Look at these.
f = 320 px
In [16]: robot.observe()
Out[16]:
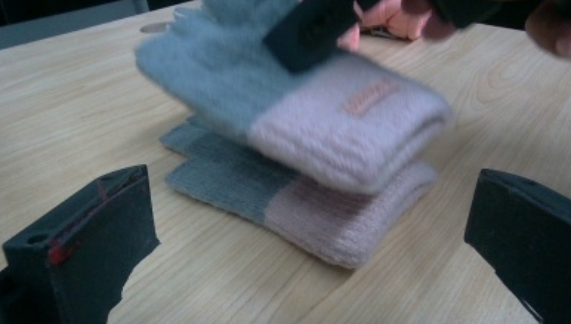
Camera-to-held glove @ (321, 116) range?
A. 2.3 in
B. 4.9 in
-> B
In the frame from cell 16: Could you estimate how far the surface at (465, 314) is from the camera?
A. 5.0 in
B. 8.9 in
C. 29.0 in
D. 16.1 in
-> A
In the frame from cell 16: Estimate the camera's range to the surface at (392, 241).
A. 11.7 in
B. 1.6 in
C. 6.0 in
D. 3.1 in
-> C
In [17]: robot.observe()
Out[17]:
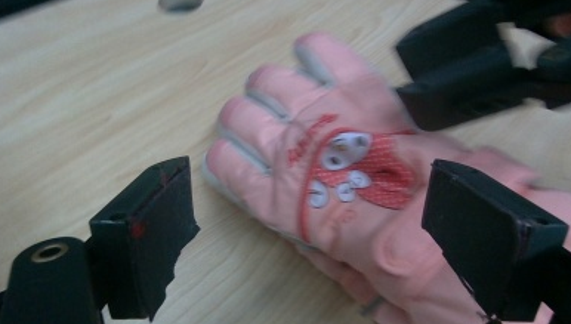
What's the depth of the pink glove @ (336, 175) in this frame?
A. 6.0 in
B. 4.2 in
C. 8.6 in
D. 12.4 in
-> A
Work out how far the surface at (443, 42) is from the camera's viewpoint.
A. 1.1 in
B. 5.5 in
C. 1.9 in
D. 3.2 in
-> B
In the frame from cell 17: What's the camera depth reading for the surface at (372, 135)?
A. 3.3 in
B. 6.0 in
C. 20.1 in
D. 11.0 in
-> B
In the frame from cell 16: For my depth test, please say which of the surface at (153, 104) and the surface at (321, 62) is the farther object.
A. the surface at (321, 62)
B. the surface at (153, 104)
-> B
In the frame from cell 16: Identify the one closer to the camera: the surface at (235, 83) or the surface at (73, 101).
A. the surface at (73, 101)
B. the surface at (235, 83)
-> B
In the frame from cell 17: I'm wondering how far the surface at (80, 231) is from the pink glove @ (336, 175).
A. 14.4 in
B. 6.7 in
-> B
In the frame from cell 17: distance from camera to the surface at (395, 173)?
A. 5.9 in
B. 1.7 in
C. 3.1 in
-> A
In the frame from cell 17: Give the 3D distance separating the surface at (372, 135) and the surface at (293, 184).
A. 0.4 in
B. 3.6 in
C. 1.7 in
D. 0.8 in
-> C
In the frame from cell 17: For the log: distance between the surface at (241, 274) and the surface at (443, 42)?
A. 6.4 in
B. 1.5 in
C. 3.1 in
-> A
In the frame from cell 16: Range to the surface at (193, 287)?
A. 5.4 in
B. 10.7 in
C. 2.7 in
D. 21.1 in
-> A
